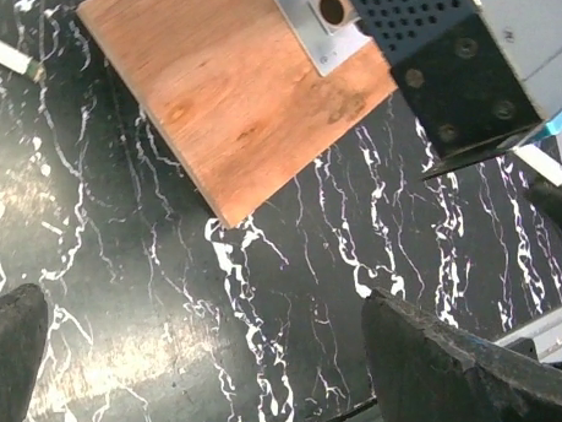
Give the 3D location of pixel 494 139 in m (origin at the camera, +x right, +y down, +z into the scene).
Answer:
(0.071, -0.024, 0.191)

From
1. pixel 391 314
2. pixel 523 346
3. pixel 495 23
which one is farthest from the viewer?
pixel 523 346

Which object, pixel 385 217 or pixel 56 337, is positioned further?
pixel 385 217

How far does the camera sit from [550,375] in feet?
0.296

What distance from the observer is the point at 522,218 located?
0.706 m

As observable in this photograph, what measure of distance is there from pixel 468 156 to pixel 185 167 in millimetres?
291

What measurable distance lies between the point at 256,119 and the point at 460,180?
0.941 feet

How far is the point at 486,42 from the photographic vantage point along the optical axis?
0.177 metres

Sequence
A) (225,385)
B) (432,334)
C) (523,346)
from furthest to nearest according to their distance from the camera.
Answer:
(523,346), (225,385), (432,334)

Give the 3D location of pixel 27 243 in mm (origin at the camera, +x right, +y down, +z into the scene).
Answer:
(-191, 24, 376)

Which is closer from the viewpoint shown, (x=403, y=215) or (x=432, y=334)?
(x=432, y=334)

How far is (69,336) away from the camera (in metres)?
0.386

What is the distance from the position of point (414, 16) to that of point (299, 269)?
34.5 cm

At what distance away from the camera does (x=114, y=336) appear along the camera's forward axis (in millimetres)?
406

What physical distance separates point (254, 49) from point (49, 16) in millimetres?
180

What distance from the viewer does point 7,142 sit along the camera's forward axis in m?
0.376

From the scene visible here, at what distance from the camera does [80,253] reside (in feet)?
1.304

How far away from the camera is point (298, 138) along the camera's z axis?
51.0 cm

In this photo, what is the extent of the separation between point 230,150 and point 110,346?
19.5cm

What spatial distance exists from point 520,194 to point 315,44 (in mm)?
351

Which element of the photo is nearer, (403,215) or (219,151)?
(219,151)

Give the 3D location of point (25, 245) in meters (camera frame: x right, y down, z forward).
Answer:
(-0.192, 0.026, 0.375)

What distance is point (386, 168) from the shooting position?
586 mm
